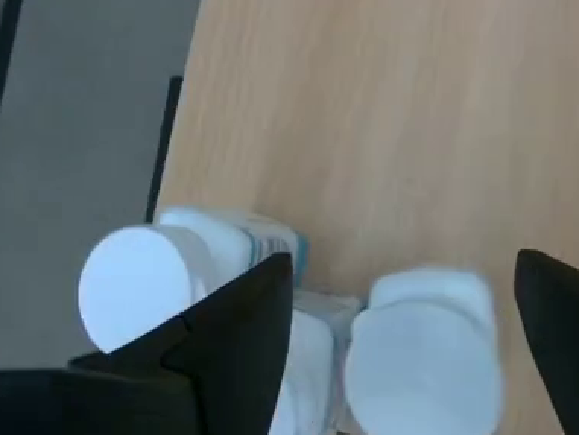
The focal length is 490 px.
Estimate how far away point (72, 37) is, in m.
1.543
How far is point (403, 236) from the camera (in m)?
0.207
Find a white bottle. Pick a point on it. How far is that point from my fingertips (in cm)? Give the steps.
Where the fingertips would meet: pixel (404, 275), depth ≈ 11.0 cm
White bottle: pixel (423, 373), depth ≈ 12.1 cm
Ahead = object depth - fingertip depth = 12.1 - 11.0 = 1.1 cm
Right of the fingertips ≈ 0.6 cm
Down from the fingertips ≈ 2.6 cm
Total distance = sqrt(ahead^2 + right^2 + down^2) = sqrt(1.1^2 + 0.6^2 + 2.6^2) = 2.9 cm
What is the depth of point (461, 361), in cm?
11.9
